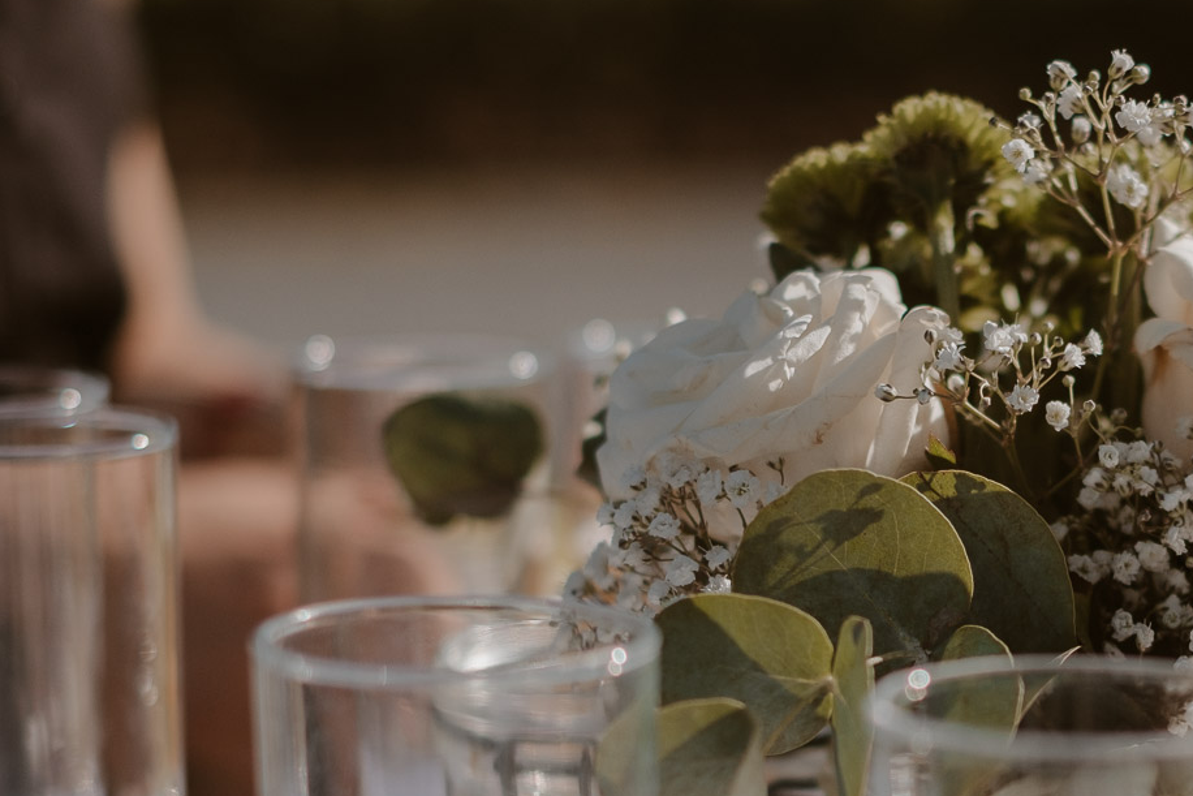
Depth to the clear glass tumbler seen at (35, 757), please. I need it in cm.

74.4cm

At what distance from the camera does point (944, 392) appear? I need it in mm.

681mm

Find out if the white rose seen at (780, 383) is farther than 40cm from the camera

yep

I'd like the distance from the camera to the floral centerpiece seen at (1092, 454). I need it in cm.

69.1cm

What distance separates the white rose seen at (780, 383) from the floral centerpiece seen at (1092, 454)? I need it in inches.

2.6in

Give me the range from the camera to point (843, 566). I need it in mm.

661mm

